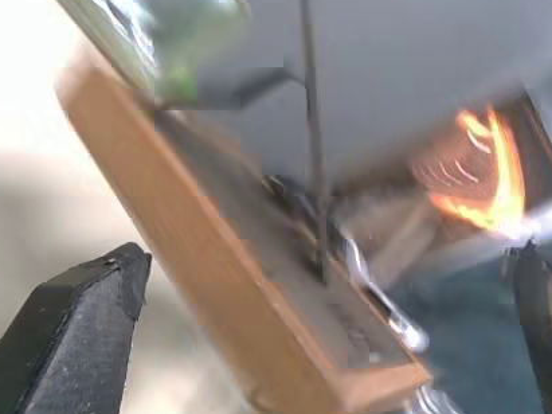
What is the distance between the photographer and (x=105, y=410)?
0.269 feet

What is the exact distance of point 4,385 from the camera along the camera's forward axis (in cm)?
6.1

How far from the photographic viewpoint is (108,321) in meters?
0.085

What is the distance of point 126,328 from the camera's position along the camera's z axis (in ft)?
0.315

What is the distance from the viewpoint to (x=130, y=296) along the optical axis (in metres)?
0.097

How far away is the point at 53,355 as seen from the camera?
0.214ft
